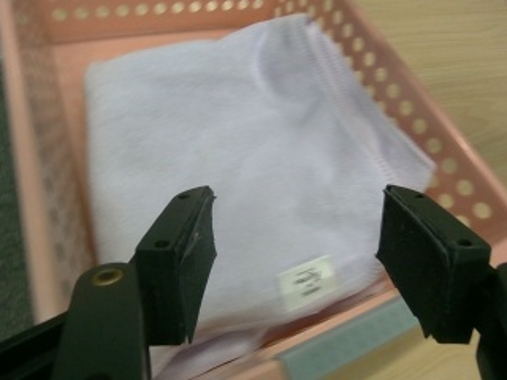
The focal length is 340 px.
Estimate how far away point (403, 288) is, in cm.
8.7
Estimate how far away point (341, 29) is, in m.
0.248
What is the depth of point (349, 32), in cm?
24.3
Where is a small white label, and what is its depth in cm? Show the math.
Position in the image: (306, 281)
Edges: (282, 295), (333, 269)
Span in pixels = √((333 - 282)² + (295 - 269)²) = 57 px
Actual span ≈ 3.0 cm
Depth = focal length × actual span / span in pixels = 340 × 3.0 / 57 = 17.9 cm
